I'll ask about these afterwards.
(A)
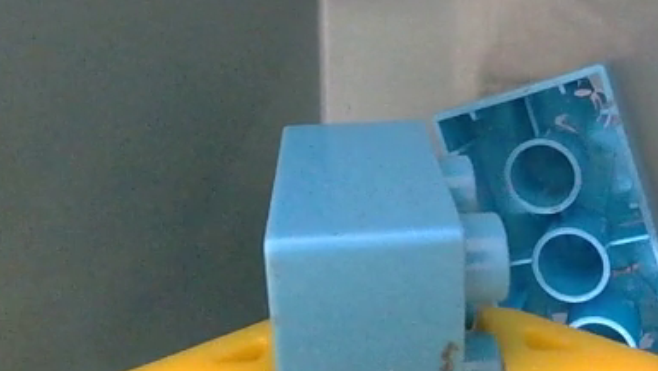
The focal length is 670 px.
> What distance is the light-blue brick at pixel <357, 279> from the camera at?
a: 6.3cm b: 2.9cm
a: 6.3cm
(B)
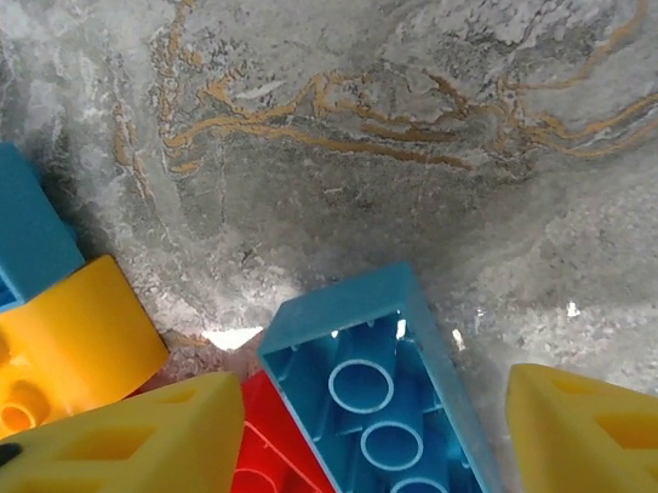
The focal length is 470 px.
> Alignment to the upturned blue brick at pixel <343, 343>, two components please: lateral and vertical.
0.6cm left / 0.6cm up
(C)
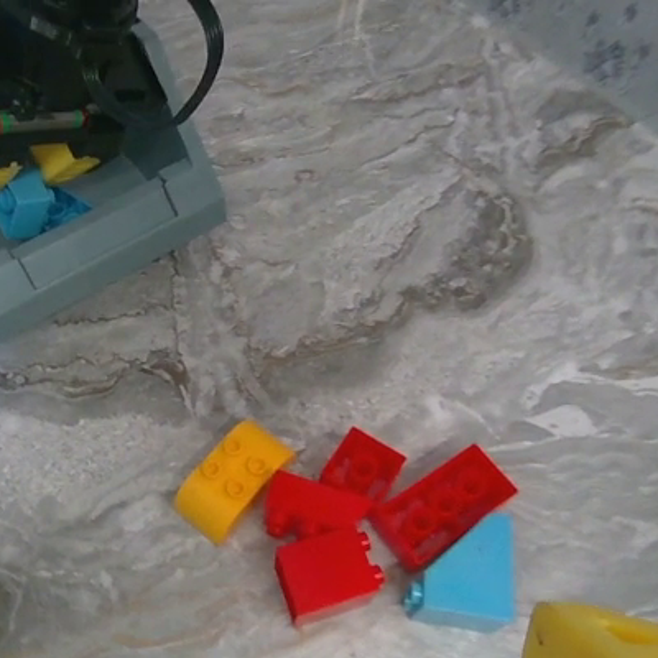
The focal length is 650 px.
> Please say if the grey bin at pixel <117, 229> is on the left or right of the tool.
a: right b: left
b: left
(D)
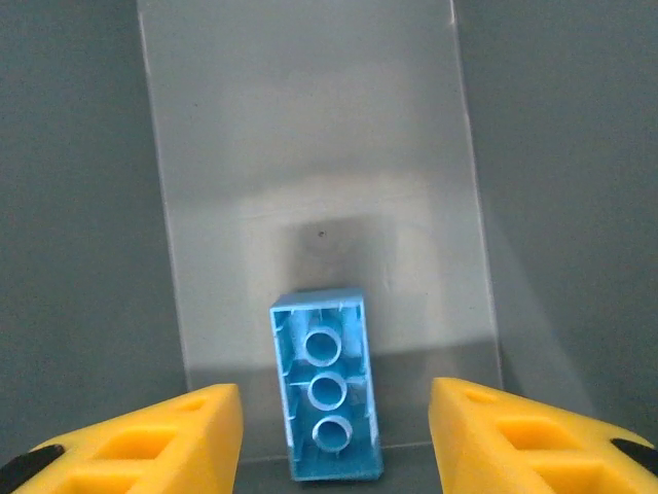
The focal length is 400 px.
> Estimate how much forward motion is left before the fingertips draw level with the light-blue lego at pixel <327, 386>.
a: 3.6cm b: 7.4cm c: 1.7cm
a: 3.6cm
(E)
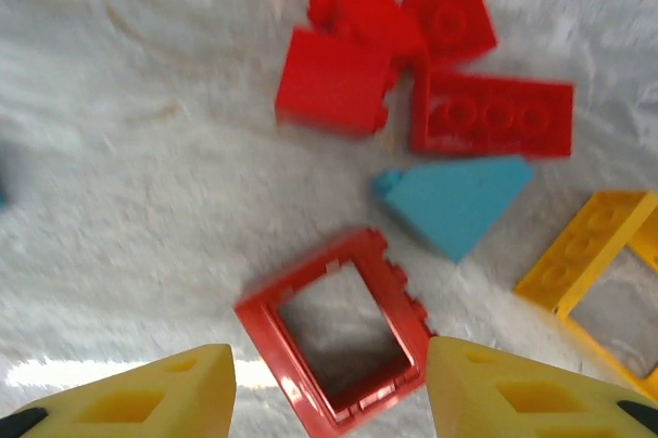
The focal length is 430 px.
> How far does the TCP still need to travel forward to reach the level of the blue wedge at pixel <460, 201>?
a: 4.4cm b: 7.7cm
b: 7.7cm
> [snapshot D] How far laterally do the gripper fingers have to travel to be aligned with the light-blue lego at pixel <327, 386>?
0.2cm left
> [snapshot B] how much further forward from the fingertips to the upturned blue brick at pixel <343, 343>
0.6cm
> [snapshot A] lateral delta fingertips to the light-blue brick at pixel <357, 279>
0.4cm left
